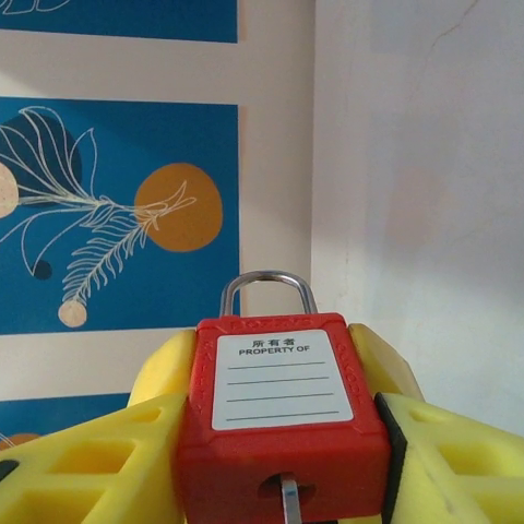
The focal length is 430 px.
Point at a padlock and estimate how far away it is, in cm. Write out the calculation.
Position in the image: (281, 414)
Opposite edges: (189, 397), (371, 397)
Span in pixels = 371 - 189 = 182 px
Physical span ~ 3.6 cm
Distance = focal length * physical span / span in pixels = 430 * 3.6 / 182 = 8.5 cm
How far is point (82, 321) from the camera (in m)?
0.785
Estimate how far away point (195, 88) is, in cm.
76.1
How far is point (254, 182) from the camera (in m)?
0.796
